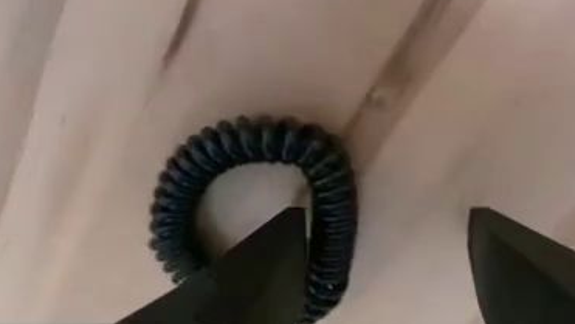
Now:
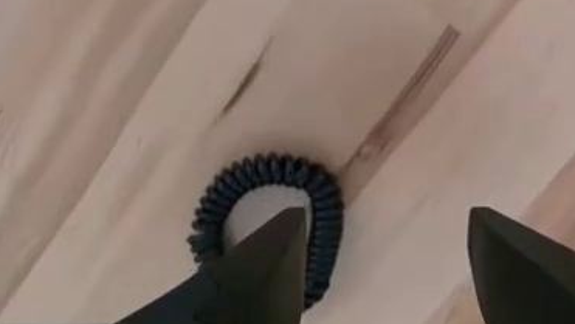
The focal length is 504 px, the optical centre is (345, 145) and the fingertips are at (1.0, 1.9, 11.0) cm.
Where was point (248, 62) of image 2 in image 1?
out of view
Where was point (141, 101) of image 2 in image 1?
[44, 62]
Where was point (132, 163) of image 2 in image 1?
[54, 152]
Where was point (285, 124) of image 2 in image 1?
[258, 71]
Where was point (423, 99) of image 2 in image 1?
[461, 7]
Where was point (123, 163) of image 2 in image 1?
[42, 153]
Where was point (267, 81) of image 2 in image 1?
[216, 8]
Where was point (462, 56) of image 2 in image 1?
out of view
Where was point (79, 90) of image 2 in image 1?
out of view
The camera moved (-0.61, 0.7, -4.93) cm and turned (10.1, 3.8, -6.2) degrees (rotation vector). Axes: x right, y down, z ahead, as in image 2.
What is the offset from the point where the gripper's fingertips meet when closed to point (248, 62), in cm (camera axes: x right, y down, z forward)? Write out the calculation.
Match in image 1: out of view, so can't triangulate
Estimated depth ≈ 14.8 cm
Right of the camera = (x − centre x) × depth / focal length = (248 − 345) × 14.8 / 504 = -2.8 cm
Down from the camera = (y − centre y) × depth / focal length = (62 − 145) × 14.8 / 504 = -2.4 cm
From the fingertips = (right, down, depth) − fingertips = (-2.8, -2.4, 14.8) − (1.0, 1.9, 11.0) = (-3.8, -4.3, 3.8) cm
Between the fingers? no
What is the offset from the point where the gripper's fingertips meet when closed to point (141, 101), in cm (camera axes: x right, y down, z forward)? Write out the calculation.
Match in image 1: (44, 62)
Lens distortion: small
Corrected for the turn = (44, 62) rotated by (-10.1, -3.8, 6.2) degrees = (10, 115)
Disparity in x = 10 − 141 = -131 px
Pixels from centre = 10 − 345 = -335 px
Depth = (focal length × move right − pixels from centre × move ahead) / disparity = (504 × (-0.61) − (-335) × (-4.93)) / (-131) = (-307.44 − 1651.55) / (-131) = -1958.99 / (-131) = 15.0 cm
Right of the camera = (x − centre x) × depth / focal length = (141 − 345) × 15.0 / 504 = -6.1 cm
Down from the camera = (y − centre y) × depth / focal length = (101 − 145) × 15.0 / 504 = -1.3 cm
From the fingertips = (right, down, depth) − fingertips = (-6.1, -1.3, 15.0) − (1.0, 1.9, 11.0) = (-7.1, -3.2, 4.0) cm
Between the fingers? no
